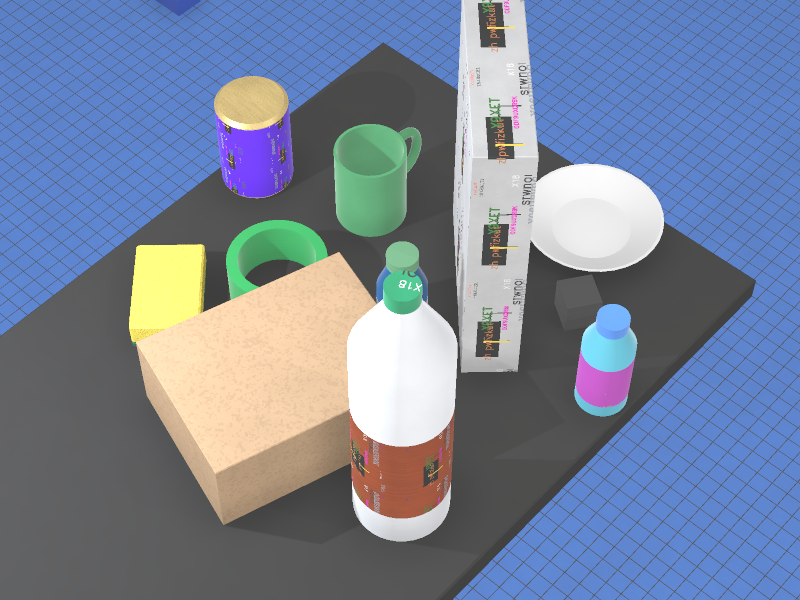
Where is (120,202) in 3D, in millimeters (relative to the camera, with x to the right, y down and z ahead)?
(-490, -171, 2988)

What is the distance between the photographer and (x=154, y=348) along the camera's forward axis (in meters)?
1.53

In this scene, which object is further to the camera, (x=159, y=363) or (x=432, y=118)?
(x=432, y=118)

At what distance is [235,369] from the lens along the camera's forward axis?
151.7 cm

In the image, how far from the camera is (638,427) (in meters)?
2.70

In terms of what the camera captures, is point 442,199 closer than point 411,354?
No

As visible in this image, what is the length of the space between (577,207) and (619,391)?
0.25 metres

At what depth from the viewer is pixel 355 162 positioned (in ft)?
5.69

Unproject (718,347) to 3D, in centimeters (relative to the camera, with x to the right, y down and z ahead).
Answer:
(52.3, 7.8, 279.9)

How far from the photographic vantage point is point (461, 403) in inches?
63.04

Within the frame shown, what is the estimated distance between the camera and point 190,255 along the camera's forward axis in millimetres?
1670

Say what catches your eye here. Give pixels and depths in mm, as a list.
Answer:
- can (254, 136): 1678 mm
- sponge (166, 287): 1646 mm

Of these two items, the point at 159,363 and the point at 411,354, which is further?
the point at 159,363

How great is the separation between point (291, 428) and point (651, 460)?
129.0 centimetres

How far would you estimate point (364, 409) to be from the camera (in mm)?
1367

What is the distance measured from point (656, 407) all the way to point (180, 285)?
4.132 feet

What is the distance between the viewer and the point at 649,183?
3.02 meters

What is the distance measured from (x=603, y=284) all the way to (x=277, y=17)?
172.8 cm
